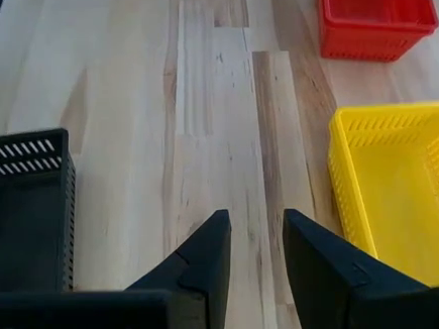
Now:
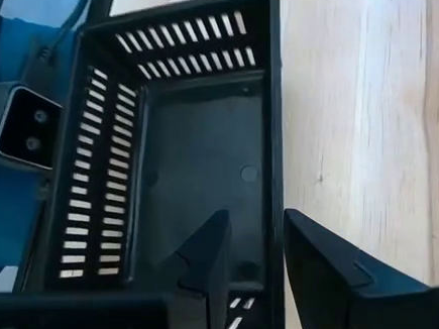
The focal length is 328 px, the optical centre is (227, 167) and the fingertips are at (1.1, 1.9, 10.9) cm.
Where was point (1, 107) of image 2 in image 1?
out of view
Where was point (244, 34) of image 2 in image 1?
[53, 150]
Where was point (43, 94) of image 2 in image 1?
out of view
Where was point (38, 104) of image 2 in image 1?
out of view
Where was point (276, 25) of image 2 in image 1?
[66, 147]
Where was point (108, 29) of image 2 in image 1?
out of view
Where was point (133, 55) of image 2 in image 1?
out of view
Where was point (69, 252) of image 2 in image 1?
out of view
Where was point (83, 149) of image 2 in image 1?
out of view
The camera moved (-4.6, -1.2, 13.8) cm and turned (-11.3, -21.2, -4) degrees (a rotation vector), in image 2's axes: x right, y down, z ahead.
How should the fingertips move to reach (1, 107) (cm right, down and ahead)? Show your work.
Same point in image 1: out of view, so can't triangulate
Depth by eye ≈ 17.8 cm
Right of the camera = (x - centre x) * depth / focal length = (1 - 227) * 17.8 / 328 = -12.3 cm
Down from the camera = (y - centre y) * depth / focal length = (107 - 167) * 17.8 / 328 = -3.3 cm
Offset = (right, down, depth) - fingertips = (-12.3, -3.3, 17.8) - (1.1, 1.9, 10.9) = (-13.4, -5.2, 6.9) cm
Between the fingers? no
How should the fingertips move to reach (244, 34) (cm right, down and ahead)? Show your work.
Same point in image 1: (53, 150)
Lens distortion: small
Corrected for the turn = (53, 150) rotated by (11.3, 21.2, 4) degrees = (189, 81)
Shift in x = 189 - 244 = -55 px
Pixels from centre = 189 - 227 = -38 px
Depth = (focal length * move right - pixels from centre * move ahead) / shift = (328 * (-4.6) - (-38) * 13.8) / (-55) = (-1508.8 - (-524.4)) / (-55) = -984.4 / (-55) = 17.9 cm
Right of the camera = (x - centre x) * depth / focal length = (244 - 227) * 17.9 / 328 = 0.9 cm
Down from the camera = (y - centre y) * depth / focal length = (34 - 167) * 17.9 / 328 = -7.3 cm
Offset = (right, down, depth) - fingertips = (0.9, -7.3, 17.9) - (1.1, 1.9, 10.9) = (-0.2, -9.2, 7.0) cm
Between the fingers? no
